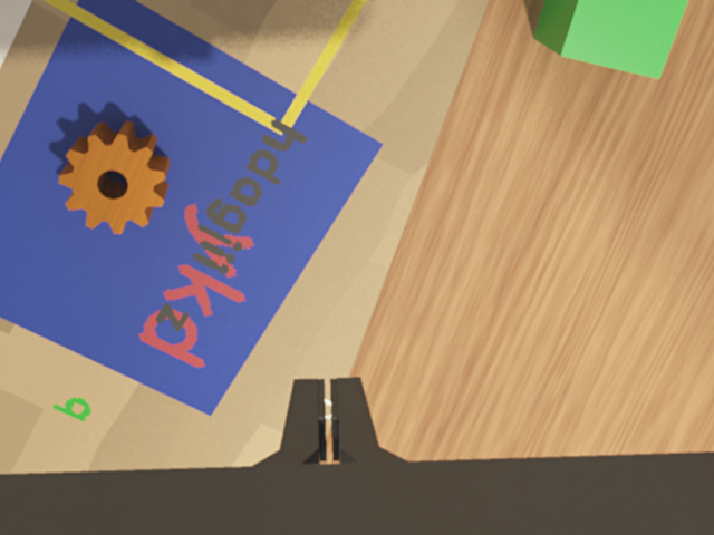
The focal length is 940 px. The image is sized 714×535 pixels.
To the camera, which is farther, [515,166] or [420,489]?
[515,166]

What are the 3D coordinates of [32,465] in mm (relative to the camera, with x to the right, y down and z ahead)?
(-108, 66, 311)

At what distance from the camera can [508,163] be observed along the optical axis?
0.931 ft

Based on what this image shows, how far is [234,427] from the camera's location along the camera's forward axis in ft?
1.022

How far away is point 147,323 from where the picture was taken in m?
0.294

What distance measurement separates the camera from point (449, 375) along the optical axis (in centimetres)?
31.1

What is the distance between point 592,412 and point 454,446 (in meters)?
0.048

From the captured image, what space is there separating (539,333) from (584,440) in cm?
4.6

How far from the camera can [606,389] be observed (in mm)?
318

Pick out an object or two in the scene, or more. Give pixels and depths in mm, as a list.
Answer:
- block (613, 31): 243 mm
- gear (108, 192): 266 mm

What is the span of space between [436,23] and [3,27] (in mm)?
120

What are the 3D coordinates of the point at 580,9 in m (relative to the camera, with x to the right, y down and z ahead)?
(0.057, -0.065, 0.240)

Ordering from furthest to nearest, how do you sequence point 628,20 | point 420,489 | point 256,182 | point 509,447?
point 509,447, point 256,182, point 628,20, point 420,489

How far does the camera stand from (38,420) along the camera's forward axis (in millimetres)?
304

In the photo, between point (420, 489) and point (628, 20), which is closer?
point (420, 489)

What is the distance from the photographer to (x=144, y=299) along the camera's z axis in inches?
11.45

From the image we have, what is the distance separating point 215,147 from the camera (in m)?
0.274

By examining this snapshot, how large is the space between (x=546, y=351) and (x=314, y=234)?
0.087 meters
